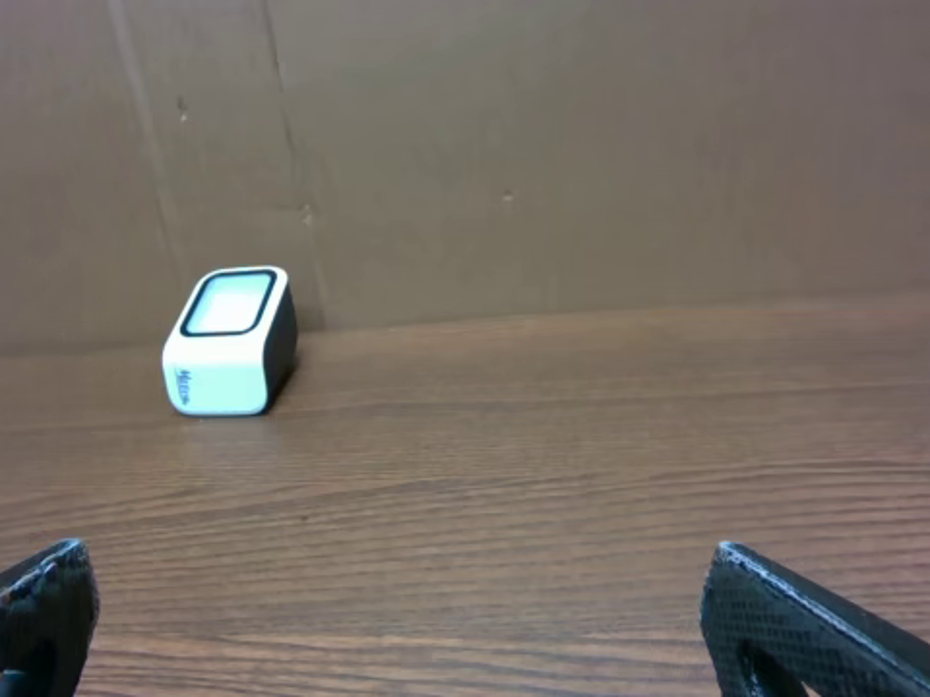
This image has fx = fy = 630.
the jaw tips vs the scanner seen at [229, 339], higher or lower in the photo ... lower
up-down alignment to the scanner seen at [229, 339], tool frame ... down 13 centimeters
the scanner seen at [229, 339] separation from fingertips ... 43 centimeters
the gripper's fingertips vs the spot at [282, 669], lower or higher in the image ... higher
